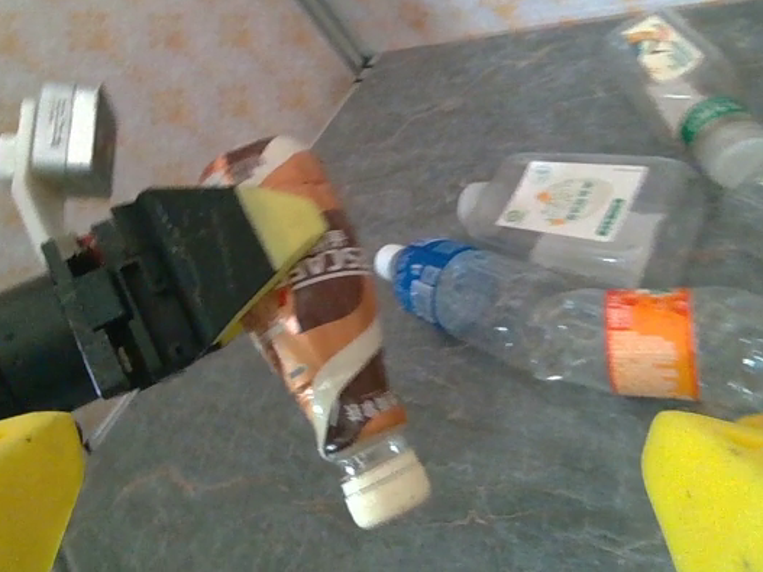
Which is the more compact object in reality, the bottle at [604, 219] or the white label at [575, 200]?
=> the white label
Which lateral direction should the white label be displaced in so that it is horizontally centred in the frame, the camera remaining stationary?
=> left
Please say which way the bottle must be moved horizontally for it to be centred in this photo.
=> left
